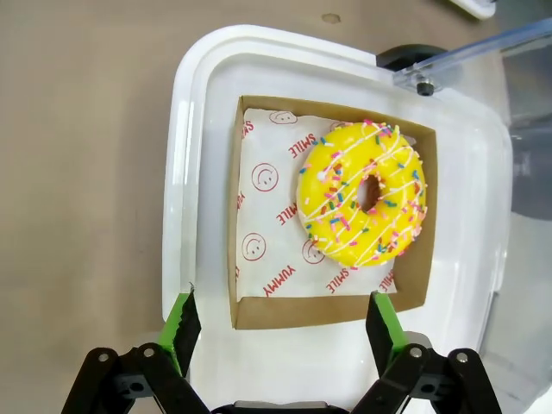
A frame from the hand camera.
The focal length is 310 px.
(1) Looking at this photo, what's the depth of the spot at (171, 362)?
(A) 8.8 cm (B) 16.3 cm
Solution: A
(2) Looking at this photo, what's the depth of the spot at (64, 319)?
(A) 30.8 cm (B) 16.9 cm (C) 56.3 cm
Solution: B
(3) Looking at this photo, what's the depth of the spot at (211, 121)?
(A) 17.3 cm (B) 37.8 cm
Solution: A
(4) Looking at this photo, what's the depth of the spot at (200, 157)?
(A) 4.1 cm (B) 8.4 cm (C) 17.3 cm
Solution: C
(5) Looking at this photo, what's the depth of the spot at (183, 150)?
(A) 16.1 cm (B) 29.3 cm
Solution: A
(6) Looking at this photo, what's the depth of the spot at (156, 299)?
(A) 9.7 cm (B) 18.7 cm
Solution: B
